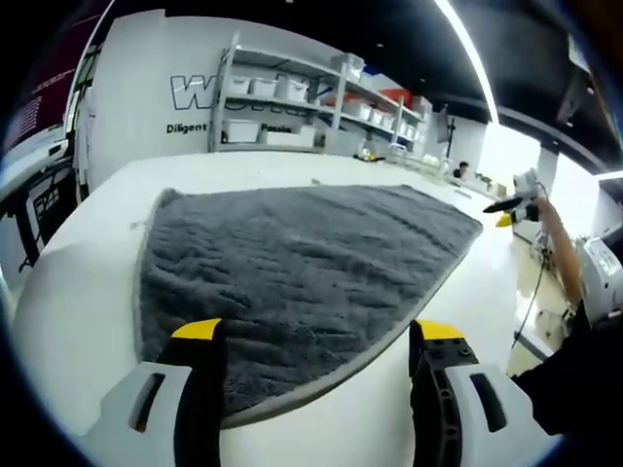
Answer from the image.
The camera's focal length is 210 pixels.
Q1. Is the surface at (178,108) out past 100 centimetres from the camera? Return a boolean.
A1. True

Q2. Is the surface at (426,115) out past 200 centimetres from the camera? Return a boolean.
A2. True

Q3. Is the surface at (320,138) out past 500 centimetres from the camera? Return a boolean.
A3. False

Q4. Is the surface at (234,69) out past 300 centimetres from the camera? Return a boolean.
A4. False

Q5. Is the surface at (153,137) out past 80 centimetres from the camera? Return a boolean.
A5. True

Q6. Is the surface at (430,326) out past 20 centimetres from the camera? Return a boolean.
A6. False

